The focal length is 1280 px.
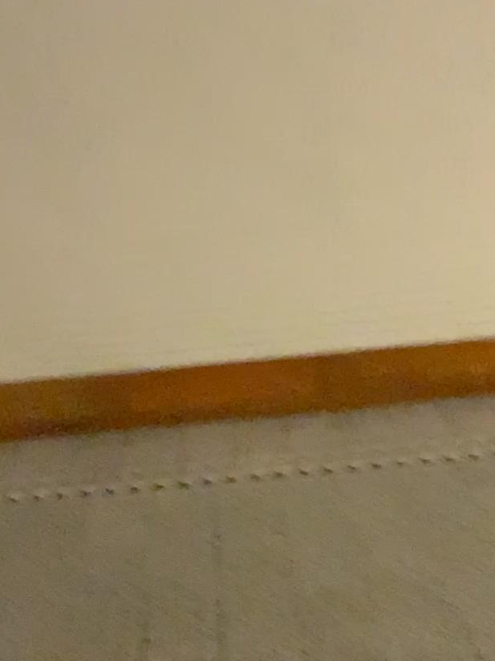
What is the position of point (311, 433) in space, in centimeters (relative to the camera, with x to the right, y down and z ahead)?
(23, 37, 463)

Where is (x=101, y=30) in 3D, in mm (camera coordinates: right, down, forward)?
(-492, -1007, 4410)

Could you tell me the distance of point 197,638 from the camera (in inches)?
127

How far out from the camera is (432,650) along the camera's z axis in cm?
305

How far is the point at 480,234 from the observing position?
464cm

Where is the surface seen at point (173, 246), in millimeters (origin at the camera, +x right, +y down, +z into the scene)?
(-265, -297, 4612)

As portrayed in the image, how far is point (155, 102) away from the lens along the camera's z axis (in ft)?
14.7

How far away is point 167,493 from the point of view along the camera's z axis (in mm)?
4191

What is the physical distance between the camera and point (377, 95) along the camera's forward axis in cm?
450

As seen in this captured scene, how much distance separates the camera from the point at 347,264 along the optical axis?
183 inches

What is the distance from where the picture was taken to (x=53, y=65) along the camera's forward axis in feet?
14.5

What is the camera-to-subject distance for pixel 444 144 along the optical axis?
14.9ft
